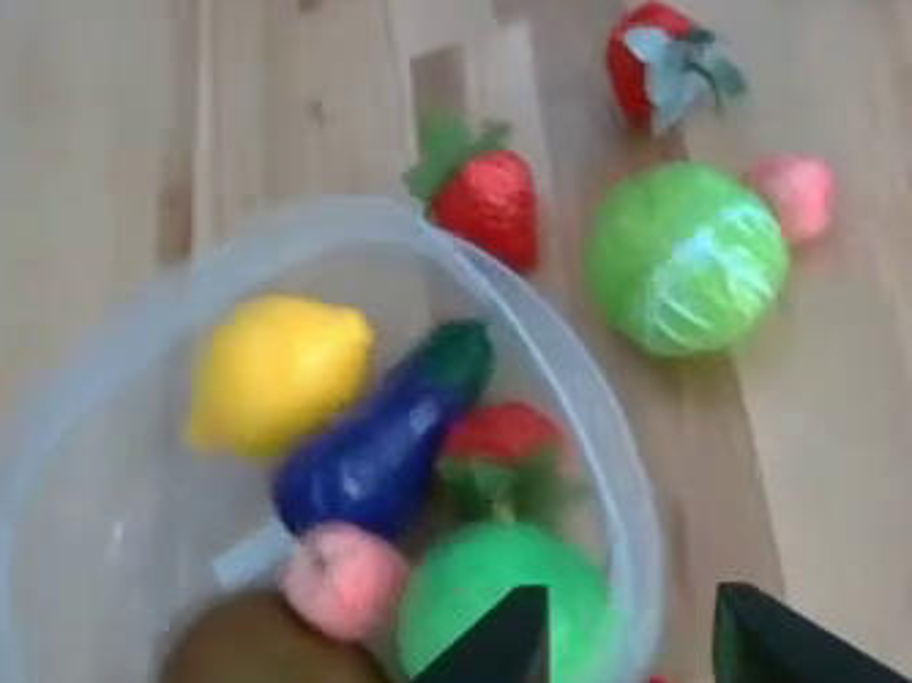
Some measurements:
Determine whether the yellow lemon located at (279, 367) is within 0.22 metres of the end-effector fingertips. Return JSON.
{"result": true}
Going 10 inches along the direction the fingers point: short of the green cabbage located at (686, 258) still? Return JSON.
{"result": false}
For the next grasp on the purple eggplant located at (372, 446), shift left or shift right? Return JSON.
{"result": "left"}
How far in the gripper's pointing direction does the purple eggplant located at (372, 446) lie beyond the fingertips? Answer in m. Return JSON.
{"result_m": 0.115}
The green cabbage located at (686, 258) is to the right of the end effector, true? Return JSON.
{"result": true}
